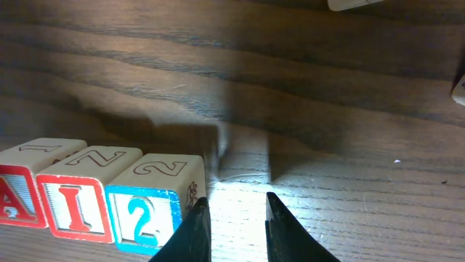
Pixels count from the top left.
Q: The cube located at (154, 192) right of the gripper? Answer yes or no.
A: No
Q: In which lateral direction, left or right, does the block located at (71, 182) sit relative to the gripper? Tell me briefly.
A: Looks like left.
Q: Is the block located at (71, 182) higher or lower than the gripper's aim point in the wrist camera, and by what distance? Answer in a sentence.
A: Offset is 1.8 cm up.
